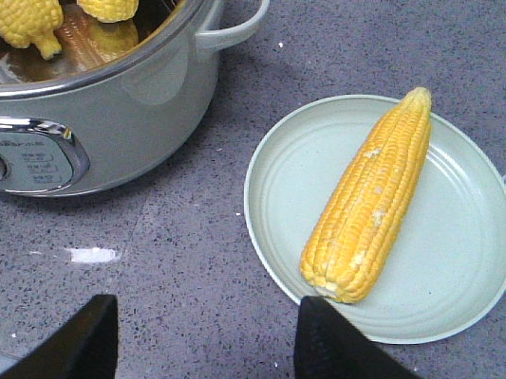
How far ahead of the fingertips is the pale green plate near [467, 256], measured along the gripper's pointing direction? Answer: Roughly 21.1cm.
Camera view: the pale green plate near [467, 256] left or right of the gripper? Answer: My answer: right.
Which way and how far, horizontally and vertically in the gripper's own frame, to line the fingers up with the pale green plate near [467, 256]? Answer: The gripper should go 19.0cm to the right and 8.5cm down.
